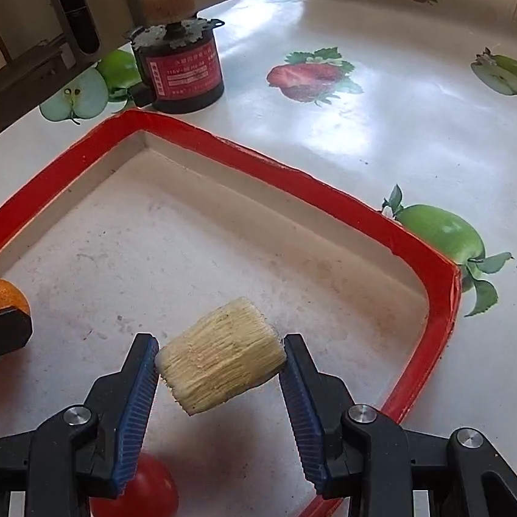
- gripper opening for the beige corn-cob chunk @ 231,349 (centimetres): 3.6
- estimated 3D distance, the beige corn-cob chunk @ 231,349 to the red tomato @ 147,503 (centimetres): 5.8
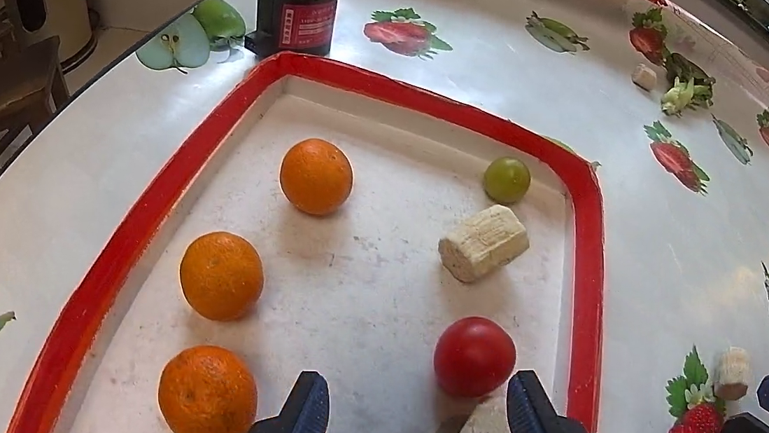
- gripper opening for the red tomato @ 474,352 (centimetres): 3.2
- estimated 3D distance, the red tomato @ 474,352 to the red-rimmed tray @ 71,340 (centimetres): 15.8
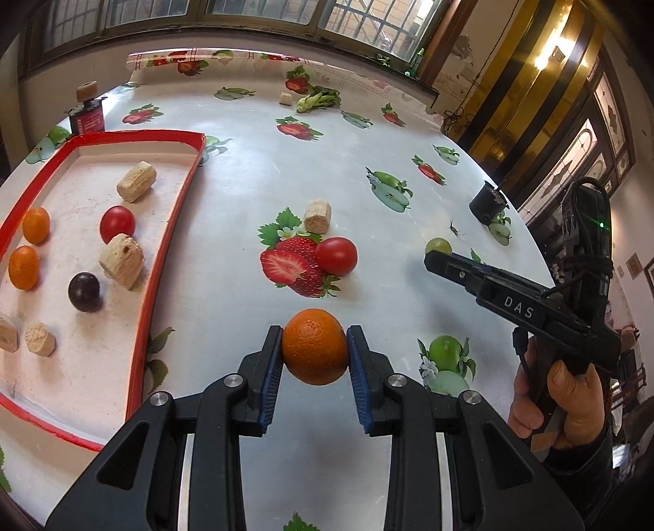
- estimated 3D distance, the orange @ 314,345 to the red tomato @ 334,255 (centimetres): 10.5
